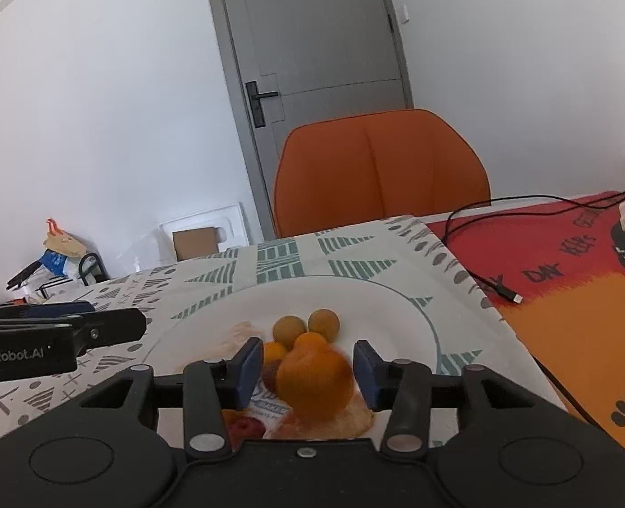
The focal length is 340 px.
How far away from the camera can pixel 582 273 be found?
0.887 ft

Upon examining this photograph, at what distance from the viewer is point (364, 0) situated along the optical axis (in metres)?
1.302

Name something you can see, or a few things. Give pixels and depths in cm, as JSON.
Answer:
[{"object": "orange mandarin", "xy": [312, 376], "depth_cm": 12.5}, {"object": "red berry", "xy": [245, 425], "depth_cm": 17.1}]

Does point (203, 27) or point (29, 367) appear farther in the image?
point (203, 27)

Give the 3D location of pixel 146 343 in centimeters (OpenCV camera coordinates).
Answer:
(-16.9, 9.0, 30.3)

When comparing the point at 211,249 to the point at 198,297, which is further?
the point at 211,249

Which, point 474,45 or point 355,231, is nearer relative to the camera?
point 355,231

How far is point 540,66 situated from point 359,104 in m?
1.007

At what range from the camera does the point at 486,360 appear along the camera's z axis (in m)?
0.199

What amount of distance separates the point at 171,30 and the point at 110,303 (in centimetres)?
151.6

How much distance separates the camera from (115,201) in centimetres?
157.6

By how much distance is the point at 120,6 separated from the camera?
46.26 inches

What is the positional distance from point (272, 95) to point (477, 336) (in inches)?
59.64

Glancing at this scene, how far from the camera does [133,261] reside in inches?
59.90

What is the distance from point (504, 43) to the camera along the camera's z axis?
0.696 metres

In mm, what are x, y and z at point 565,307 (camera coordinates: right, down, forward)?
(226, 45, 235)

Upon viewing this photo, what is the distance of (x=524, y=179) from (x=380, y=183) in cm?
49.2

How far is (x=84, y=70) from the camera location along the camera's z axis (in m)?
1.281
